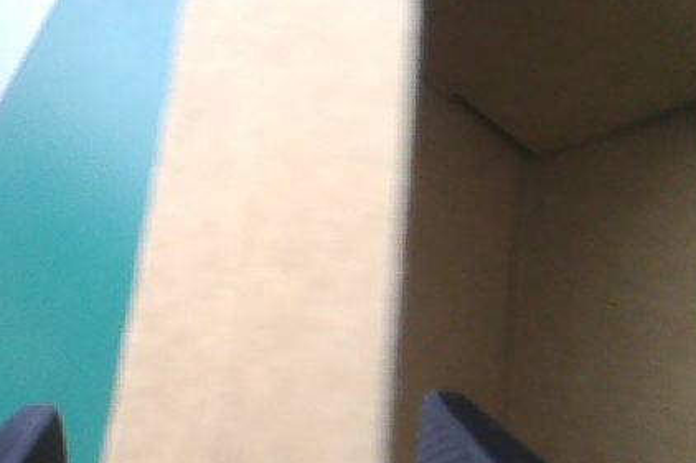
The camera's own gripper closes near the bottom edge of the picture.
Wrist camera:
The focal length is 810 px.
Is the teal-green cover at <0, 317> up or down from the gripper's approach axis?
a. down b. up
a. down
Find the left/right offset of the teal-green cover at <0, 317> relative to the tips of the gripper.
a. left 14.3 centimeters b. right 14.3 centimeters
a. left 14.3 centimeters
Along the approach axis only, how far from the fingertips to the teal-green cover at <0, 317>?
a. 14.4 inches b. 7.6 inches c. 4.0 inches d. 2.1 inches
a. 14.4 inches
